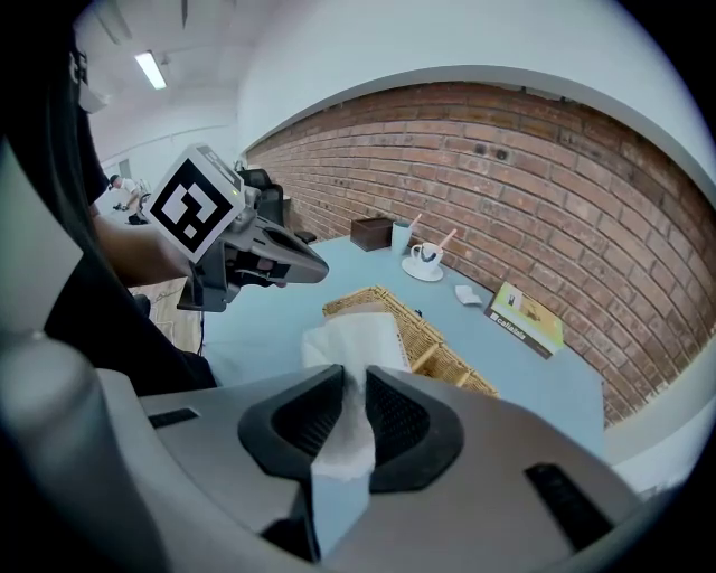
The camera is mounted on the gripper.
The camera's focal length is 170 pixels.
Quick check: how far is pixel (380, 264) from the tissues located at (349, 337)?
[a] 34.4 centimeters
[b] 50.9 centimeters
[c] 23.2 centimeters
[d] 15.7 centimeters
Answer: b
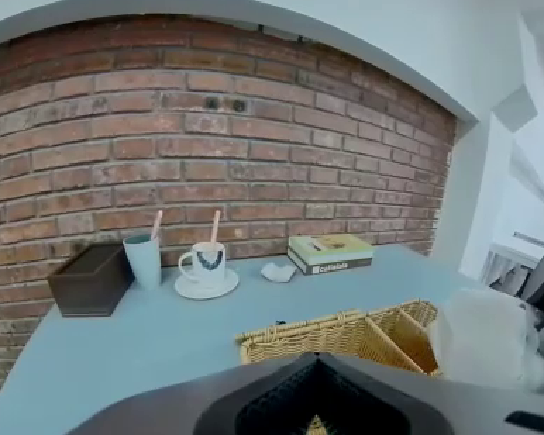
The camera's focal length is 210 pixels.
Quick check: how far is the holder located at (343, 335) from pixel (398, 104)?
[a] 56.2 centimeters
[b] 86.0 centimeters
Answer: b
